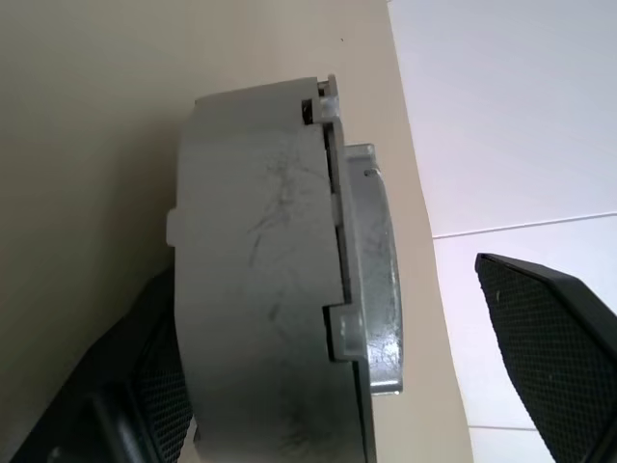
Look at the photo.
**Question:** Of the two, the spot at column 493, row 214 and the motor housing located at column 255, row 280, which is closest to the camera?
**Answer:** the motor housing located at column 255, row 280

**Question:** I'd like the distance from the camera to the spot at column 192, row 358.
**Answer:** about 6.2 centimeters

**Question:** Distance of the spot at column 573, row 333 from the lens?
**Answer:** about 6.4 centimeters

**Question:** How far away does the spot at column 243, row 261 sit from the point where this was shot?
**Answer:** about 6.4 centimeters

